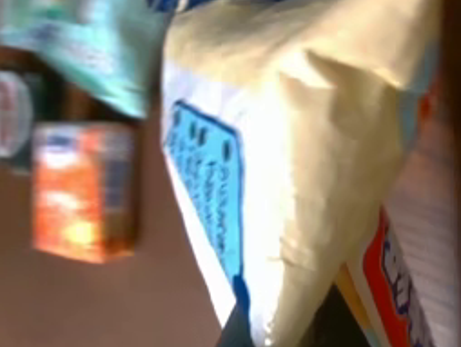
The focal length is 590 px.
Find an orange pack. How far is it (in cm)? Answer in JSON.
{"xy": [84, 151], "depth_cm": 31.0}
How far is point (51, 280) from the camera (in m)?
0.38
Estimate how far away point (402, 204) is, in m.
0.23
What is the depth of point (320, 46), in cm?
7.9
